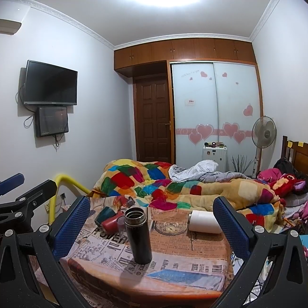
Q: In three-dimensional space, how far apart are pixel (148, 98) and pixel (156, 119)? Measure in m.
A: 0.49 meters
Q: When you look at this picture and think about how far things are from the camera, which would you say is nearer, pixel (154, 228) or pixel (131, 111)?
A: Pixel (154, 228)
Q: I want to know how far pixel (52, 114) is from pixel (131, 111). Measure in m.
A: 2.11 meters
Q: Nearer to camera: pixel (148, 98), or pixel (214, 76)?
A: Pixel (214, 76)
